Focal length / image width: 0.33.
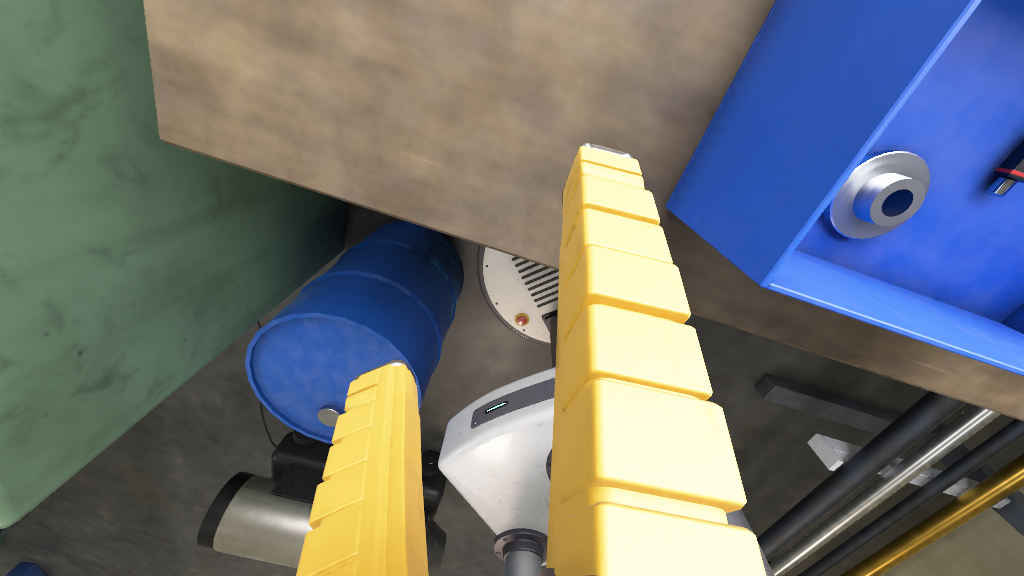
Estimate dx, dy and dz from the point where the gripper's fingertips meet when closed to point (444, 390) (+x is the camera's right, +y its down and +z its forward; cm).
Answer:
(-31.5, 44.2, 152.4)

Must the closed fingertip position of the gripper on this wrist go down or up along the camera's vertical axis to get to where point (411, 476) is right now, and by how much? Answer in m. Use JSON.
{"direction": "down", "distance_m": 0.030}

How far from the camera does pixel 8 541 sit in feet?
8.117

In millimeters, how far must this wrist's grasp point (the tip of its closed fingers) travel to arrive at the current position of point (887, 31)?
231

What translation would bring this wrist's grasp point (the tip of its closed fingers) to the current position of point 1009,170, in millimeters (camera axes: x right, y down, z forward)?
(414, -121, 174)

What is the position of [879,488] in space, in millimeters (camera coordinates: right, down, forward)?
(1271, 693, 1271)

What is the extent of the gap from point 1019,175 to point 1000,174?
1.0 centimetres

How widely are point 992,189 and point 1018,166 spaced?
0.070 feet

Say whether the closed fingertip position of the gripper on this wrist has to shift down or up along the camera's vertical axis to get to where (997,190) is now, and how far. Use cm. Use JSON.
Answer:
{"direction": "up", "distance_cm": 10.7}

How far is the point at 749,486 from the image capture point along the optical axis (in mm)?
1874

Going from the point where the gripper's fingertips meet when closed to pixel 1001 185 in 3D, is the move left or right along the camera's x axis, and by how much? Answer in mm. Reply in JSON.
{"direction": "right", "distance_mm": 416}

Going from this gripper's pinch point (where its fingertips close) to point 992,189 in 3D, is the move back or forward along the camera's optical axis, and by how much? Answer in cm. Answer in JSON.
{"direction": "forward", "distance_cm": 18.5}

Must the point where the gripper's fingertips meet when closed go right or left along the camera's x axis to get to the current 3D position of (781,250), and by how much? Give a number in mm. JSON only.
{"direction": "right", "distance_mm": 139}

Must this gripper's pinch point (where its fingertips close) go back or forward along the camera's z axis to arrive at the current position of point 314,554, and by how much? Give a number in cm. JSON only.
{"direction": "back", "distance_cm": 5.8}

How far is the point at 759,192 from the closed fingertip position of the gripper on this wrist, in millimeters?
193

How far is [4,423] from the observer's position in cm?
43.8

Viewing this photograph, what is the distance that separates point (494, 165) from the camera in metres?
0.349

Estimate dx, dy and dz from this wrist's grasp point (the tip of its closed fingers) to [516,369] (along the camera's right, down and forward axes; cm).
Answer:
(1.0, 33.1, 144.9)

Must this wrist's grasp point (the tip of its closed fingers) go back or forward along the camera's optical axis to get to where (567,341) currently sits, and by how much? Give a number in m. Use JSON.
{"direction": "back", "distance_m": 0.078}

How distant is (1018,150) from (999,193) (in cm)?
3.6
